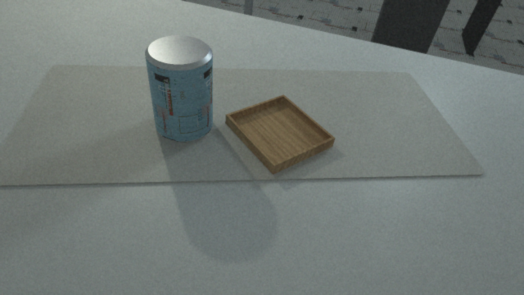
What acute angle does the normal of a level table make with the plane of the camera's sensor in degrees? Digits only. 43
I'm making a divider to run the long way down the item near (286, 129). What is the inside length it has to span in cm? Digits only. 10
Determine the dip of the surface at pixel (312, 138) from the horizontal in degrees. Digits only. 0
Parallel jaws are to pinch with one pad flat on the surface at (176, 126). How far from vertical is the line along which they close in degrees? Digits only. 90
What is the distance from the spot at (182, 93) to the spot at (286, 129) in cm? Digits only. 15
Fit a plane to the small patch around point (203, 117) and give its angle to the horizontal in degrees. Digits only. 90
